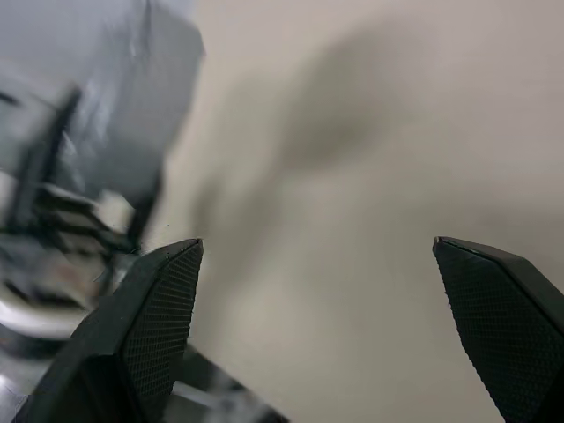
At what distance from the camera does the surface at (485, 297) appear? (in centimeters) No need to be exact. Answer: 8 cm
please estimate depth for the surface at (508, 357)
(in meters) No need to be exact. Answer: 0.07 m
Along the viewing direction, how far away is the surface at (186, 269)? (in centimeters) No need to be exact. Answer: 9 cm
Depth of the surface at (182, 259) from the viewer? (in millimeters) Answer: 84 mm
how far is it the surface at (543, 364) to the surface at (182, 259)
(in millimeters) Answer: 75 mm
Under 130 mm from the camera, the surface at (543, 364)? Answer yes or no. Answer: yes
